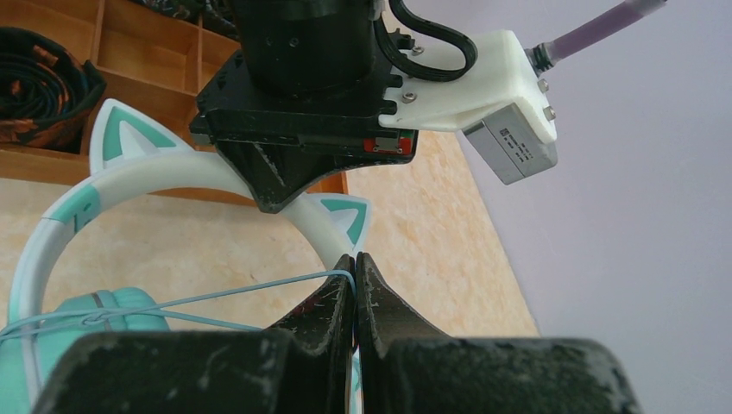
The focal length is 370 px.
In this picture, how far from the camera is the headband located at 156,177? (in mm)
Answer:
Approximately 201 millimeters.
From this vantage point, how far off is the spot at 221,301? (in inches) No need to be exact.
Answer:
The depth is 14 inches.
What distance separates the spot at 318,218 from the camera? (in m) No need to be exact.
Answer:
Somewhere near 0.24 meters.
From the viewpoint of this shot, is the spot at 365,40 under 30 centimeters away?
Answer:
Yes
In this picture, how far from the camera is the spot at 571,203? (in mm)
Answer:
Somewhere near 635 millimeters.
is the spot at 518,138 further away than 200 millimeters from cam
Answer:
No
